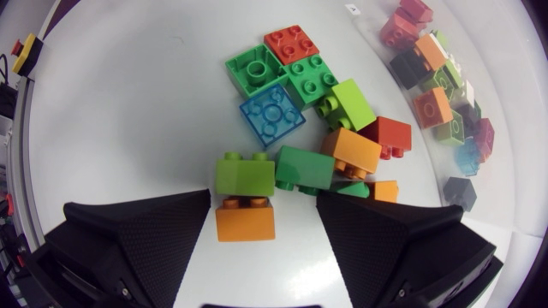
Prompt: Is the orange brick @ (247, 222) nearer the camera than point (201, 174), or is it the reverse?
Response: That would be the orange brick @ (247, 222).

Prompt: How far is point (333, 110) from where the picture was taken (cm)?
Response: 12.3 centimeters or so.

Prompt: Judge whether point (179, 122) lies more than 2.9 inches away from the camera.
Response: Yes

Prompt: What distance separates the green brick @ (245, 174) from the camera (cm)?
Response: Estimated at 10.1 centimeters.

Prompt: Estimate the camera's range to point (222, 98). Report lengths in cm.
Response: Roughly 14.0 centimeters from the viewpoint.

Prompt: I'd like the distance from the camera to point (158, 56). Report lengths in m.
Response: Around 0.145 meters.

